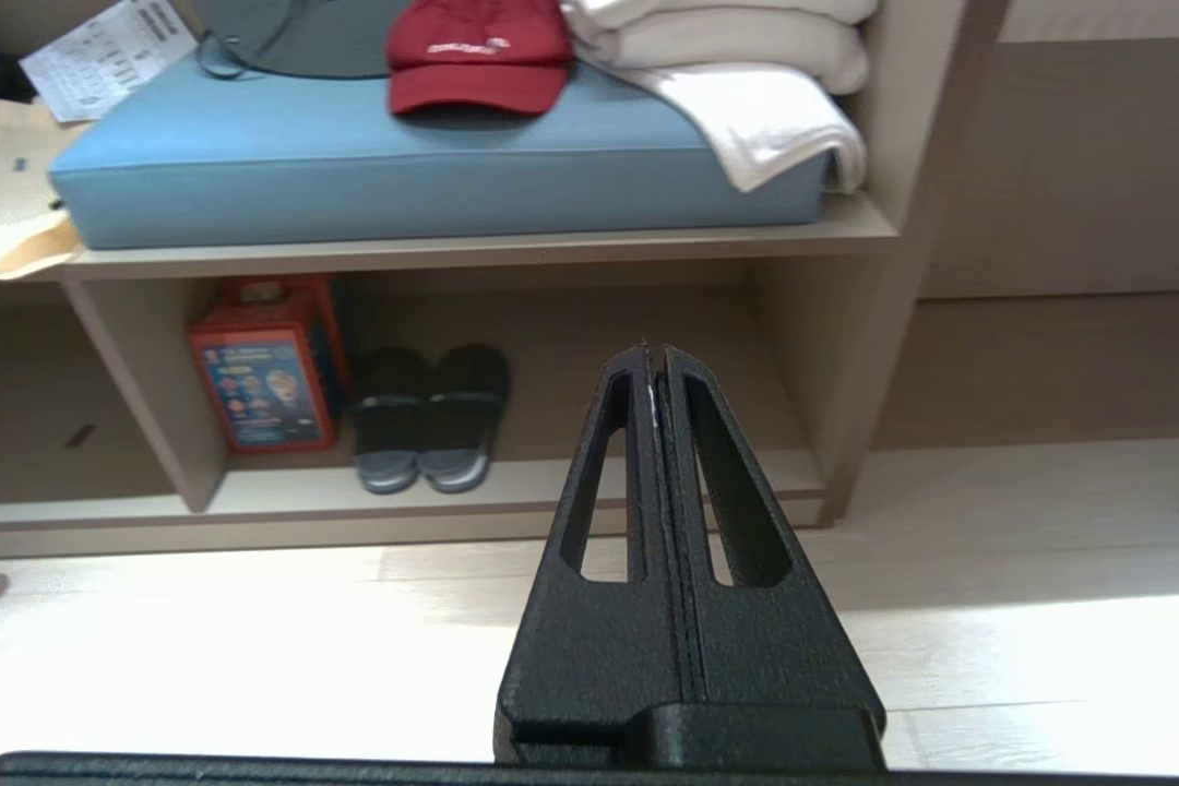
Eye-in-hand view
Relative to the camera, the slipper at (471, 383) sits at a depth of 39.9 in.
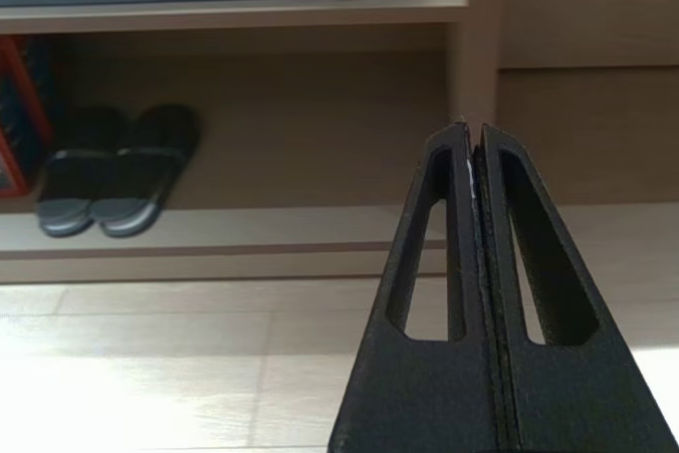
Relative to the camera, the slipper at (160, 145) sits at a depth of 39.9 in.
